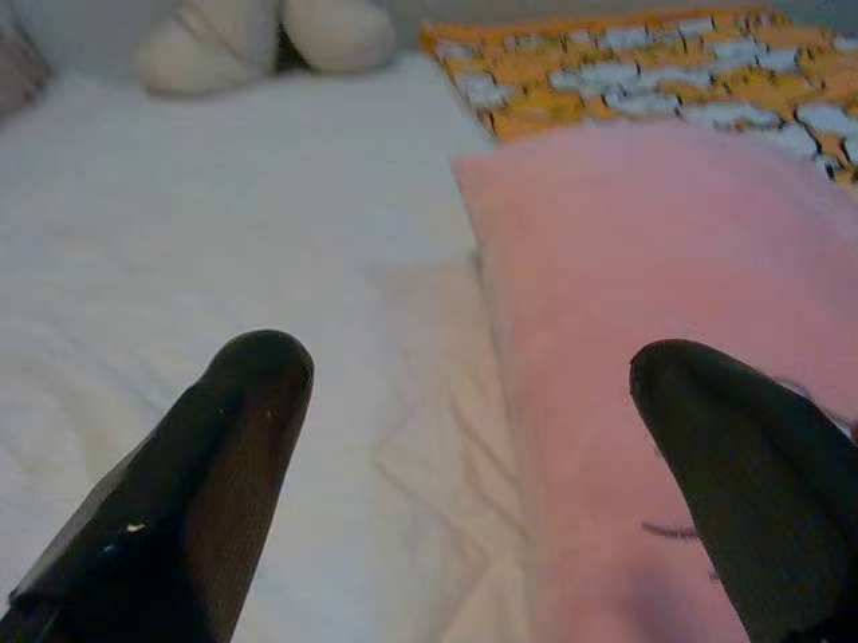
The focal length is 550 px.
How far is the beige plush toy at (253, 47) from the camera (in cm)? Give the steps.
True span ≈ 44.9 cm
Edge pixels: (141, 47), (394, 47)
Apparent span = 394 - 141 = 253 px
Depth = focal length · true span / apparent span = 550 · 44.9 / 253 = 97.6 cm
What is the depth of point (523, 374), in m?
0.262
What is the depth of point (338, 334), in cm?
43.9
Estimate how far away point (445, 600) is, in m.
0.278
